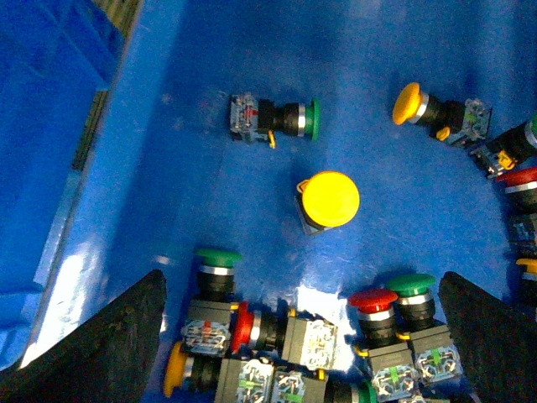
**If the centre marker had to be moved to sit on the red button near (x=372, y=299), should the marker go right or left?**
Right.

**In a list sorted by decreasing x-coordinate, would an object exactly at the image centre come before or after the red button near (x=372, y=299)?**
After.

